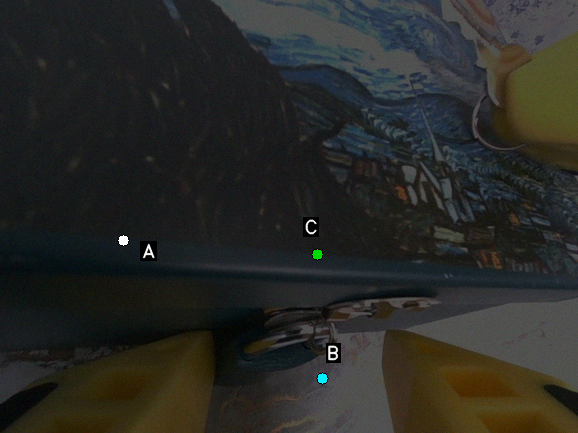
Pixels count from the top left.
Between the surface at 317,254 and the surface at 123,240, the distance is 2.7 centimetres.
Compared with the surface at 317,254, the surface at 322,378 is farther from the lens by 6.6 centimetres.
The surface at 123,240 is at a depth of 4.1 centimetres.
